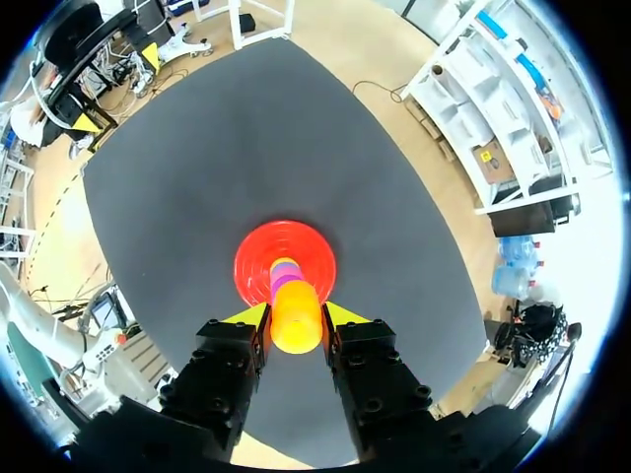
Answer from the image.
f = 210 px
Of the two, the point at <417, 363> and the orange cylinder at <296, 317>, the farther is the point at <417, 363>.
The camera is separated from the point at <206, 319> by 0.325 m.
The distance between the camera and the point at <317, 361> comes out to 0.342 m.
